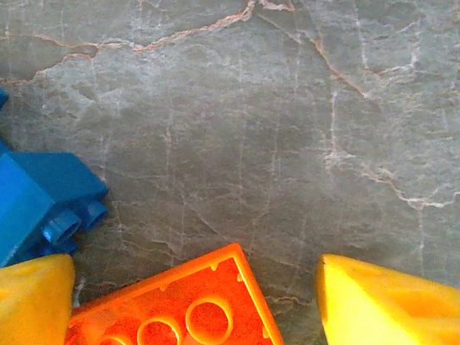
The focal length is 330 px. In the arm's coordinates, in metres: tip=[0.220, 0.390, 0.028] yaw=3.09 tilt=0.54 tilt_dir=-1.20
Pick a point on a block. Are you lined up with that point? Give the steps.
Block: at (204, 305)
Spot straight below the gripper: (197, 267)
Offset right in the image ≈ 0.003 m
Offset up in the image ≈ -0.012 m
Image right, in the arm's axes = (cos(yaw), sin(yaw)) = (cos(3.09), sin(3.09)) = (-0.999, 0.052)
Image up, in the arm's axes = (-sin(yaw), cos(yaw)) = (-0.052, -0.999)
Move = offset right × image right + offset up × image up = 0.003 × (-0.999, 0.052) + (-0.012) × (-0.052, -0.999) = (-0.002, 0.012) m
Target = tip + move = (0.220, 0.390) + (-0.002, 0.012) = (0.218, 0.402) m
Length of the move = √((-0.002)² + 0.012²) = 0.012 m
Lined up (within 0.02 m)? 0.012 < 0.02, so yes
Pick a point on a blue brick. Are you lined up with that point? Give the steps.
Blue brick: at (34, 199)
Spot straight below the gripper: (197, 267)
Offset right in the image ≈ -0.035 m
Offset up in the image ≈ 0.021 m
Image right, in the arm's axes = (cos(yaw), sin(yaw)) = (cos(3.09), sin(3.09)) = (-0.999, 0.052)
Image up, in the arm's axes = (-sin(yaw), cos(yaw)) = (-0.052, -0.999)
Move = offset right × image right + offset up × image up = -0.035 × (-0.999, 0.052) + 0.021 × (-0.052, -0.999) = (0.034, -0.023) m
Target = tip + move = (0.220, 0.390) + (0.034, -0.023) = (0.254, 0.367) m
Length of the move = √(0.034² + (-0.023)²) = 0.041 m
Lined up (within 0.02 m)? 0.041 ≥ 0.02, so no
